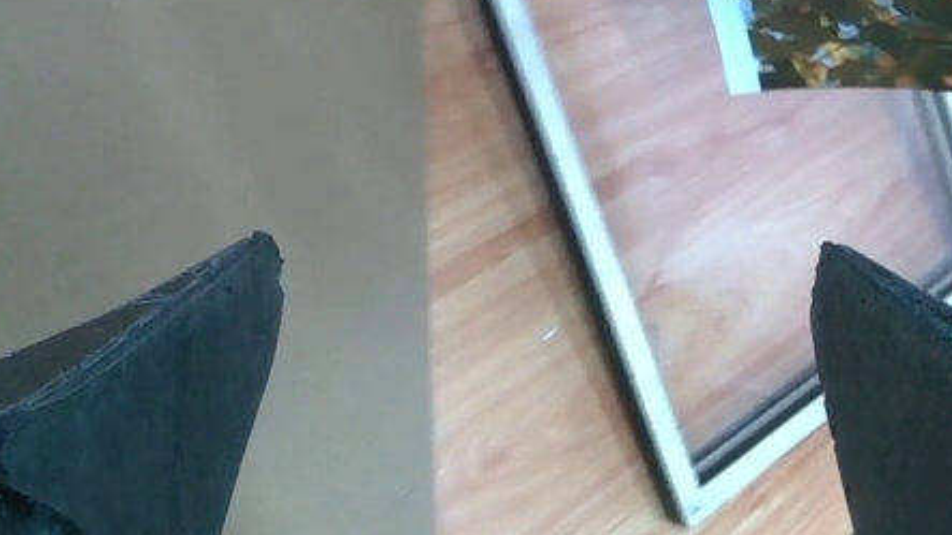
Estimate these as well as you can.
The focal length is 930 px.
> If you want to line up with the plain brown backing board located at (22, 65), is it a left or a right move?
The answer is left.
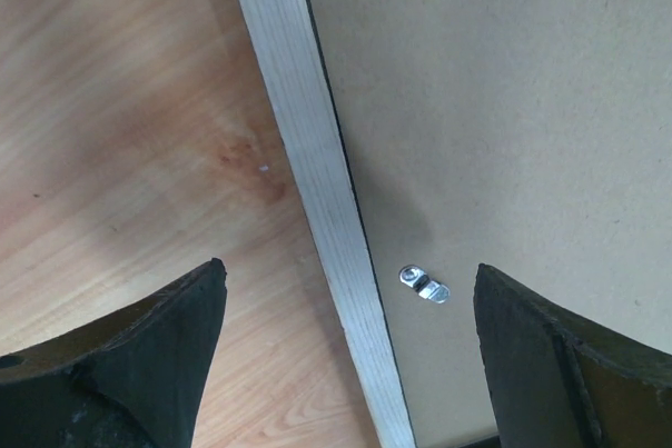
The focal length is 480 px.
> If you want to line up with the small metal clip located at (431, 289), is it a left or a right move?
The answer is right.
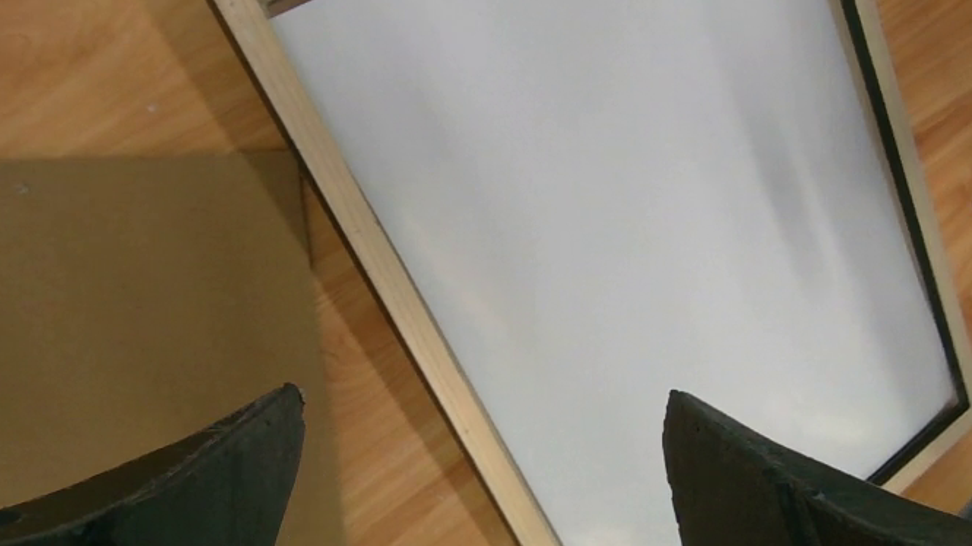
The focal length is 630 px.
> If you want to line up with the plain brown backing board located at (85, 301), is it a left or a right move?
The answer is left.
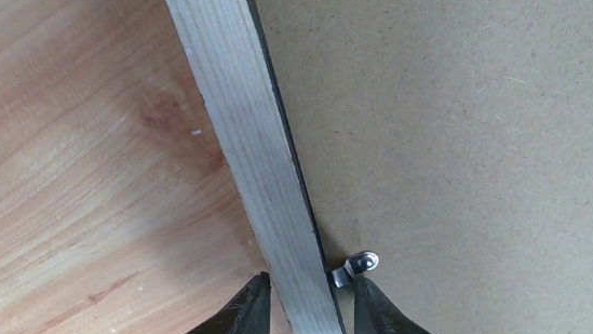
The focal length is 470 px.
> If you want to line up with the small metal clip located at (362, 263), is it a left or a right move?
The answer is right.
